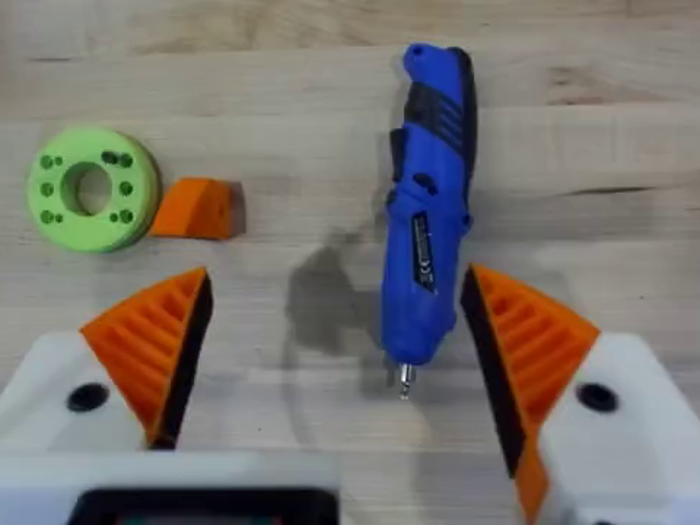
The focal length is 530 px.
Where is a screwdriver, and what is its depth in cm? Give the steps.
Location: (433, 143)
Endpoints: (420, 364), (438, 47)
Apparent span = sqrt((438 - 420)^2 + (364 - 47)^2) = 318 px
True span: about 19.9 cm
Depth = focal length * true span / apparent span = 530 * 19.9 / 318 = 33.2 cm
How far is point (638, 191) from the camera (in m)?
0.35
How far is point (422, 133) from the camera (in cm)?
33.3
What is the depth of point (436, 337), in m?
0.33
